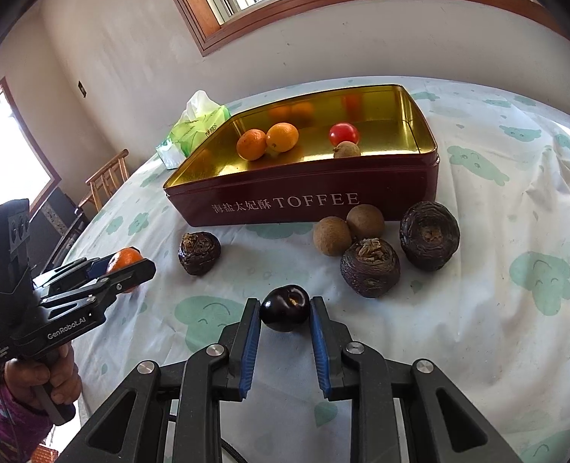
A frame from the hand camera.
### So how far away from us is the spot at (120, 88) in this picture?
108.9 centimeters

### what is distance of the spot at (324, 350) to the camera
7.5 centimeters

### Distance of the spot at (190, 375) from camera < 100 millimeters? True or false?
True

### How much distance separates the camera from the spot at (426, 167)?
11.3 centimeters

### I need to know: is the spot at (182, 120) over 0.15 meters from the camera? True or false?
True

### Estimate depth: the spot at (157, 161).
50.6 centimeters

